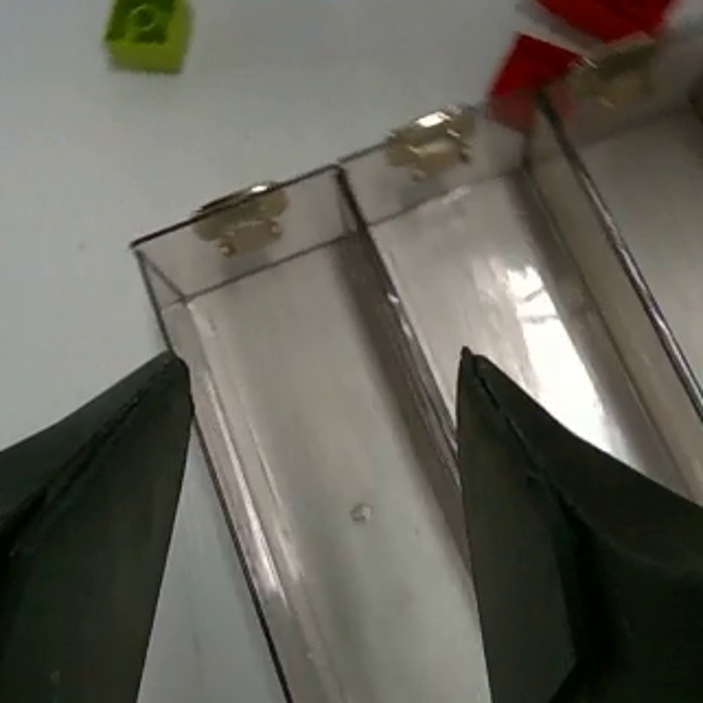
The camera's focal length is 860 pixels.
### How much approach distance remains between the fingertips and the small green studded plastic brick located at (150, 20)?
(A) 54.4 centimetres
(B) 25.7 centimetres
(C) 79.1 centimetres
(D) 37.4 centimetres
B

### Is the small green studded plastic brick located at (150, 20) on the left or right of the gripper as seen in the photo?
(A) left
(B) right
A

